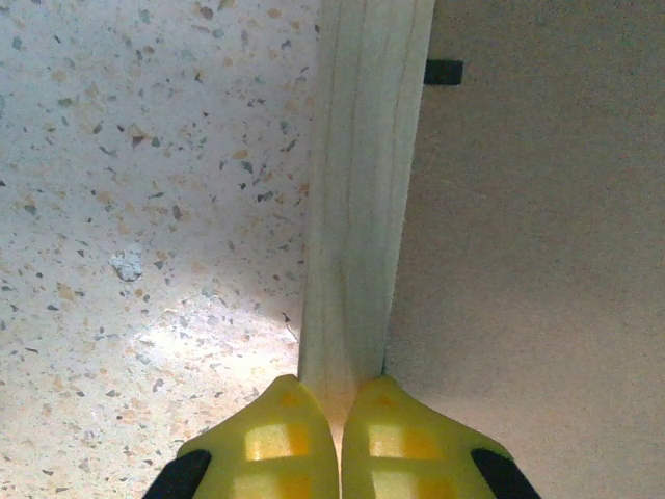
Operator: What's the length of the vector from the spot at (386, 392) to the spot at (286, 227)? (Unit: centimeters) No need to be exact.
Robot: 5 cm.
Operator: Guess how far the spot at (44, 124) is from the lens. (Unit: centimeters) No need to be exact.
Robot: 9 cm.
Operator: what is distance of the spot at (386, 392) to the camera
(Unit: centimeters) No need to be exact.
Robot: 8 cm.
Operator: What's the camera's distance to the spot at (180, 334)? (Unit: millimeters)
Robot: 111 mm.
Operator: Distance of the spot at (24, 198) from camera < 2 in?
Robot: No.
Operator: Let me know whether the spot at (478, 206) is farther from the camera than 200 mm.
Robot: No.
